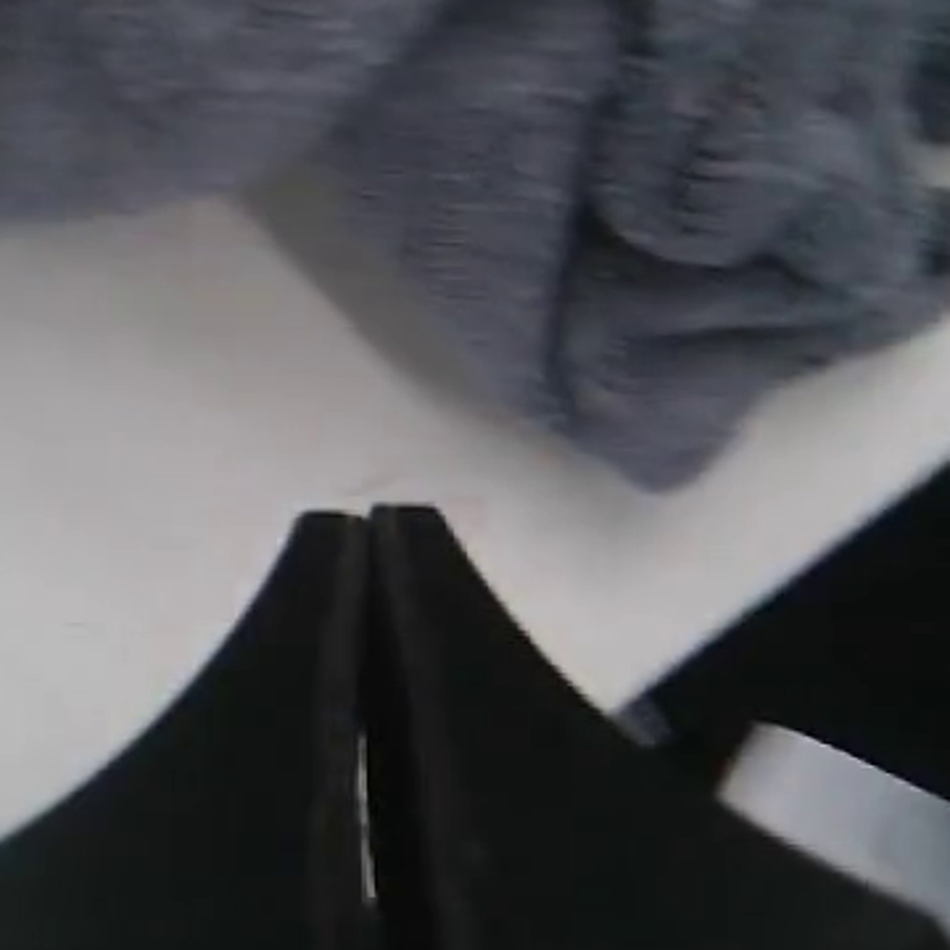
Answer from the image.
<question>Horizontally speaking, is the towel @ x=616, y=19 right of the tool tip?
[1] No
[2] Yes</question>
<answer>[2]</answer>
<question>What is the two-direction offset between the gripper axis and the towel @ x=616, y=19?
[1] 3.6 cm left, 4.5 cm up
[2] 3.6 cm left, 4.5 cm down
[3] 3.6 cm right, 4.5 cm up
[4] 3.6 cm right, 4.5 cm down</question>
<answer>[3]</answer>
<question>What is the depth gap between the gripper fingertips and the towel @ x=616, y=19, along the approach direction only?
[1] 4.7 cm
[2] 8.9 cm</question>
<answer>[2]</answer>
